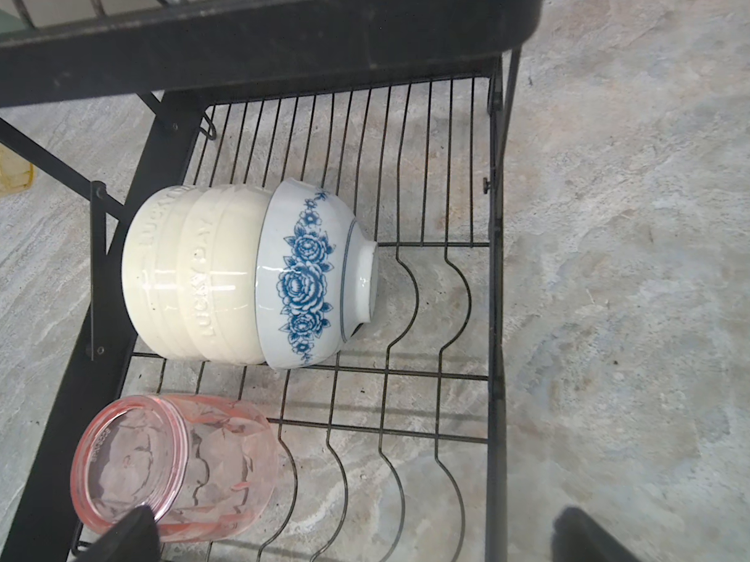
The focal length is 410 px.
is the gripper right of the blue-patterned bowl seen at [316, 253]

yes

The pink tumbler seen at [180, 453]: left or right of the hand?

left

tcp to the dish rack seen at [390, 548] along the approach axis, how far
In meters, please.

approximately 0.105m

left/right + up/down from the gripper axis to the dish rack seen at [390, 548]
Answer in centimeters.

right 2.4cm, down 16.7cm

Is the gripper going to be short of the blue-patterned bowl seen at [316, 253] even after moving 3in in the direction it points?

yes

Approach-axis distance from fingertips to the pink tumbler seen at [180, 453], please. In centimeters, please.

approximately 8.7cm

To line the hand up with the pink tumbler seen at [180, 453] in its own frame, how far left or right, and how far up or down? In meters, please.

left 0.083m, down 0.069m

